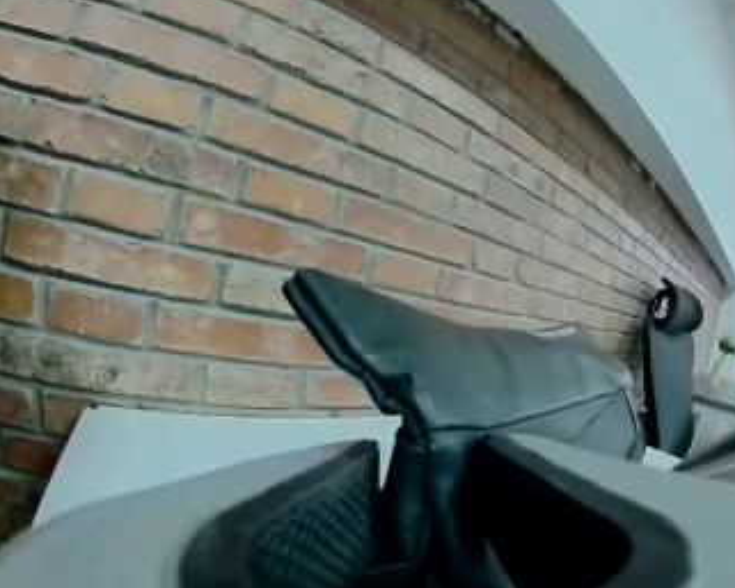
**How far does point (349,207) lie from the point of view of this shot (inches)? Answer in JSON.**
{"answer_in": 17.3}

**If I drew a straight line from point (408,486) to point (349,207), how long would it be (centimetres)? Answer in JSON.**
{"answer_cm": 38.5}

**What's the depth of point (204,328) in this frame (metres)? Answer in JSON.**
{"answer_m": 0.385}

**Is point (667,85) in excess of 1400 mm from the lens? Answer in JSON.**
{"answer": false}

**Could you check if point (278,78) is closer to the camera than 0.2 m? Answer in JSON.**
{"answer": false}

